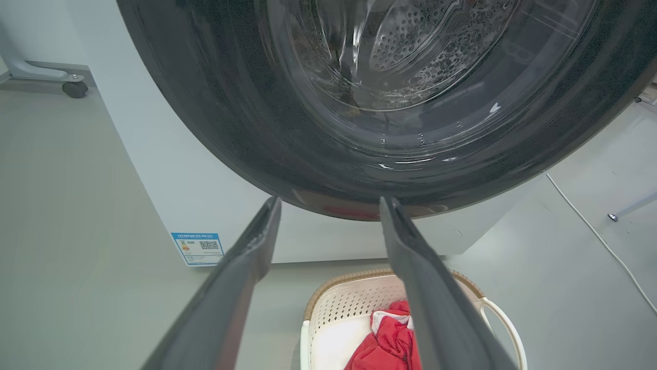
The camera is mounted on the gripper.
Question: Order the spot at (53, 42) and the spot at (319, 326) by distance to the camera: which is closest?
Answer: The spot at (319, 326) is closer.

Question: i need the depth for the spot at (325, 69)
In cm, please.
Answer: 23.7 cm or so.

Question: Depth-wise, the spot at (251, 81) or the spot at (85, 309): which comes first?
Answer: Going with the spot at (251, 81).

